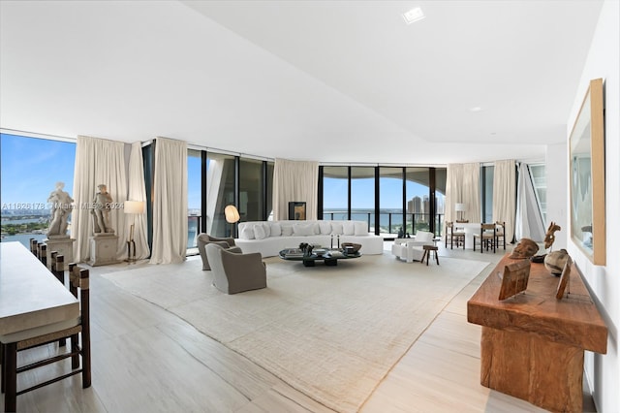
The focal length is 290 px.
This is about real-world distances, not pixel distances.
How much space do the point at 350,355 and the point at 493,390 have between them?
3.45 ft

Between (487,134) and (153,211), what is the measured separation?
6863 millimetres

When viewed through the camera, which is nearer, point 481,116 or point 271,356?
point 271,356

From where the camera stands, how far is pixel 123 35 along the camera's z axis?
2.48m

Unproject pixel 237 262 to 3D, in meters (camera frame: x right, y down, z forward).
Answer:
(-1.06, 0.82, 4.28)

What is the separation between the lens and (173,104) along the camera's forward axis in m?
4.25

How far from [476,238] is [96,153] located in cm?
1033

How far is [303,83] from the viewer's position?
3445mm

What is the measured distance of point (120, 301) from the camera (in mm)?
3910

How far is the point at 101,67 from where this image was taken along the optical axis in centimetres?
307

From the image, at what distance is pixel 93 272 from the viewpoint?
5535 mm

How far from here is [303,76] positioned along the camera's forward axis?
3.21m

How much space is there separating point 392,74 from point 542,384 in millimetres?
2601

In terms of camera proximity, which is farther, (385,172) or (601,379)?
(385,172)

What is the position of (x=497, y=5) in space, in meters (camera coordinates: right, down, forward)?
(1.11, -1.19, 1.73)

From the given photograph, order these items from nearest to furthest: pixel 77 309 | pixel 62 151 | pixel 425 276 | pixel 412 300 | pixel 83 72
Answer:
1. pixel 77 309
2. pixel 83 72
3. pixel 412 300
4. pixel 425 276
5. pixel 62 151

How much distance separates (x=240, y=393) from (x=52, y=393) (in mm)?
1312

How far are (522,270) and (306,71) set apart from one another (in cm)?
232

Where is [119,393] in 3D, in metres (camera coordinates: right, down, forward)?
(-1.33, 1.30, 2.04)

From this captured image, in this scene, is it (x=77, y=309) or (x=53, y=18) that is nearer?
(x=77, y=309)

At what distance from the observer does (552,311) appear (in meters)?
1.67

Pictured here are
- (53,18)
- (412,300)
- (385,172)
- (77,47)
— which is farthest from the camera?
(385,172)

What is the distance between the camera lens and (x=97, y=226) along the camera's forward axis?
249 inches
